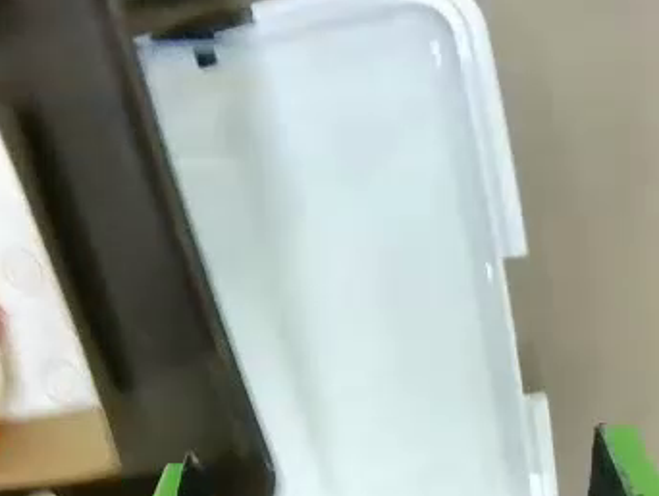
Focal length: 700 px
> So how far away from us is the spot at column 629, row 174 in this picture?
16.2 inches
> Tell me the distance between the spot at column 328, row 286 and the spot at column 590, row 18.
9.3 inches
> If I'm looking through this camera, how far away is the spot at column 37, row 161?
8.3 inches
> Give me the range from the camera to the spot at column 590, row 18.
15.3 inches
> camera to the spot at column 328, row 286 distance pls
17.7 inches
